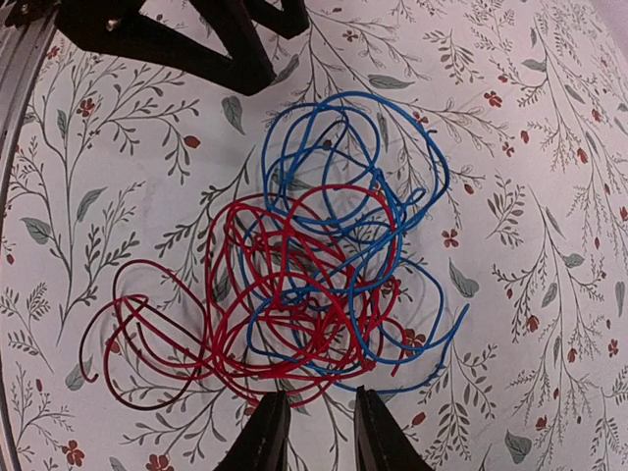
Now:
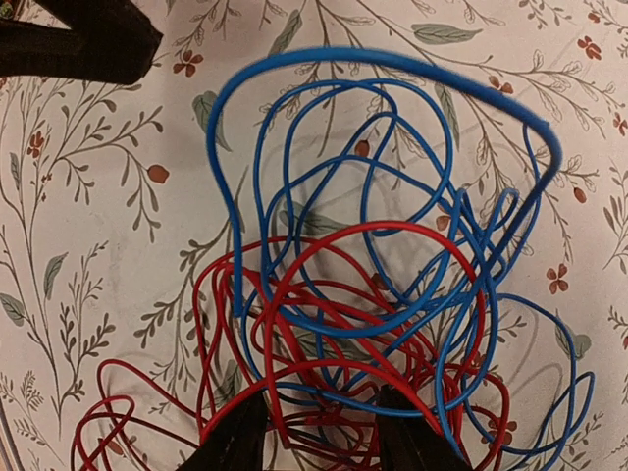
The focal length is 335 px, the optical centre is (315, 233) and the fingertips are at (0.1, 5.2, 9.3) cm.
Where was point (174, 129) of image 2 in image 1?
[206, 115]
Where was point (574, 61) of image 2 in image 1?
[478, 106]
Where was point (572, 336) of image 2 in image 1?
[463, 278]
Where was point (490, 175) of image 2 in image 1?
[405, 169]
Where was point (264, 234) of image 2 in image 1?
[265, 184]
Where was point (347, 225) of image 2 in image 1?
[314, 186]
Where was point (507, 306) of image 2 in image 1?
[414, 249]
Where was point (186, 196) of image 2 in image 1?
[211, 158]
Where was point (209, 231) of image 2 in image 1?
[224, 181]
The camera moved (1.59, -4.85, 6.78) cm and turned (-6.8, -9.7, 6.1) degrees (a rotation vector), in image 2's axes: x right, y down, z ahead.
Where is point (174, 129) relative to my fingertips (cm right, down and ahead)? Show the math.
Same point in image 1: (206, 115)
Lens distortion: significant, but it mostly cancels in the depth
Corrected for the turn = (206, 115) rotated by (6.8, 9.7, -6.1) degrees = (248, 84)
Parallax in x = 248 - 174 = 74 px
Pixels from centre = 248 - 315 = -67 px
Depth = (focal length * move right - pixels from centre * move ahead) / parallax = (335 * 1.59 - (-67) * 6.78) / 74 = (532.65 - (-454.26)) / 74 = 986.91 / 74 = 13.3 cm
Right of the camera: about -6.2 cm
Down from the camera: about -4.6 cm
Offset = (right, down, depth) - fingertips = (-6.2, -4.6, 13.3) - (0.1, 5.2, 9.3) = (-6.3, -9.8, 4.0) cm
If I closed now, would that point be between the fingertips? no
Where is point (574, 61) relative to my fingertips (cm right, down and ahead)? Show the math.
Same point in image 1: (478, 106)
Lens distortion: too large to triangulate
Depth: about 11.9 cm
Right of the camera: about 13.2 cm
Down from the camera: about -8.8 cm
Offset = (right, down, depth) - fingertips = (13.2, -8.8, 11.9) - (0.1, 5.2, 9.3) = (13.1, -14.0, 2.6) cm
If I closed now, would that point be between the fingertips? no
